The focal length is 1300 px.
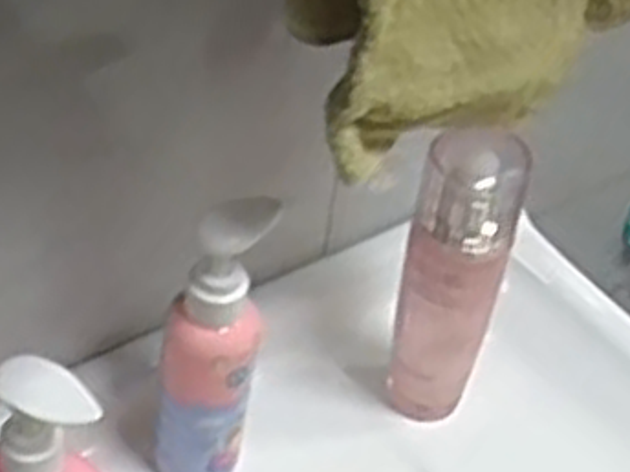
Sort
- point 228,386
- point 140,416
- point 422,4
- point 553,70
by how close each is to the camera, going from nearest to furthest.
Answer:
point 422,4
point 553,70
point 228,386
point 140,416

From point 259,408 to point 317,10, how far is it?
26.1 centimetres

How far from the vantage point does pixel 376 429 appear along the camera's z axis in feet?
2.186

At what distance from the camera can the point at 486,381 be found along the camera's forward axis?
2.220 ft

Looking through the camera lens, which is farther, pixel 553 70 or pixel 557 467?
pixel 557 467

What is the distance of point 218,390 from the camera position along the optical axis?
566mm

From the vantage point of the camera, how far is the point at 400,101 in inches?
17.98

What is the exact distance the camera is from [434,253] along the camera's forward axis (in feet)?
1.921

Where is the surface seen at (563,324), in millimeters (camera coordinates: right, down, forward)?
(132, 48, 711)

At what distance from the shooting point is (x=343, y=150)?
1.524 ft

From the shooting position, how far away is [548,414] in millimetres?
667

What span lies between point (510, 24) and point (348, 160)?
7.5 cm

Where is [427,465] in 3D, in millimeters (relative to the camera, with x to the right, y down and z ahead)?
(57, 116, 662)

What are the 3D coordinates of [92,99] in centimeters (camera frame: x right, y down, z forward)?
(-11.3, -6.9, 65.6)

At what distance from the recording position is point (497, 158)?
571mm

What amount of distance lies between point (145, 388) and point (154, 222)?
8.9cm

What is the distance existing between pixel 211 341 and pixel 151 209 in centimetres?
13.6

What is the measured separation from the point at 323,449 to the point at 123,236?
0.149 m

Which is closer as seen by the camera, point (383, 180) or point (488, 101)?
point (488, 101)

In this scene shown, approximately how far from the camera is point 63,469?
1.768 feet

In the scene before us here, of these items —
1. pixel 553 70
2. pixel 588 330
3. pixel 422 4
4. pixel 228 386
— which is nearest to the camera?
pixel 422 4

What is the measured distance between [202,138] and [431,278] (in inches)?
6.07
